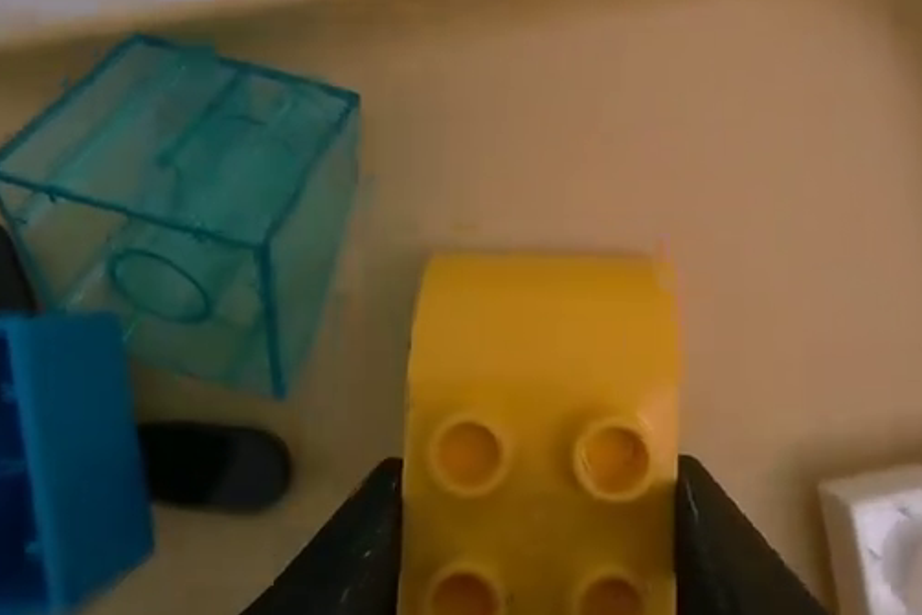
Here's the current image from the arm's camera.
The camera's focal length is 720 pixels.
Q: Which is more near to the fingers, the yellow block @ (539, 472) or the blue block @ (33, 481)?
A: yellow block
